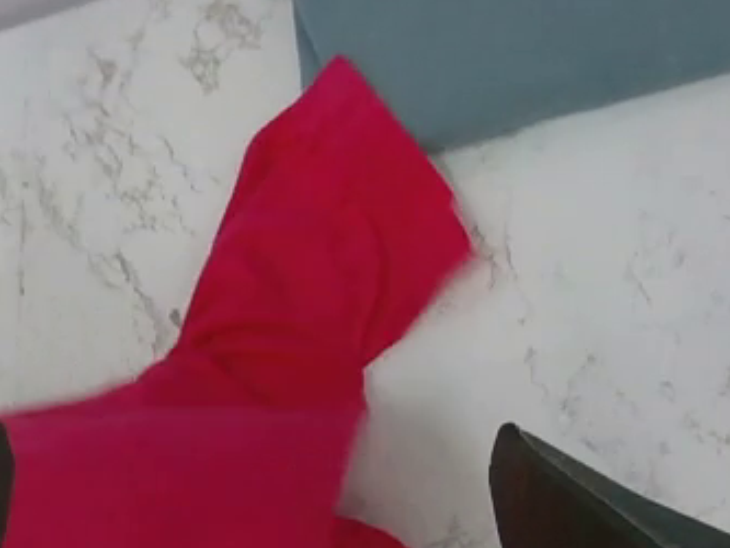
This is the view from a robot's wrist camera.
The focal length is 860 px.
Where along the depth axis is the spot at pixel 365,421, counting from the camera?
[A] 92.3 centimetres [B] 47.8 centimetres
B
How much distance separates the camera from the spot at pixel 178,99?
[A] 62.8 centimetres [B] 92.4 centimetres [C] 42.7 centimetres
A
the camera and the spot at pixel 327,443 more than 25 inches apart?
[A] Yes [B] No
B
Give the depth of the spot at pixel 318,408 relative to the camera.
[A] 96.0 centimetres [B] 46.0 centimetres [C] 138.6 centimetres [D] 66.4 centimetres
B
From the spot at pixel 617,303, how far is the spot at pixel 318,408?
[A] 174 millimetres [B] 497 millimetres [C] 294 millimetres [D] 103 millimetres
A
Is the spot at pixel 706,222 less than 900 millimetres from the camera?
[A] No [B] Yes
B
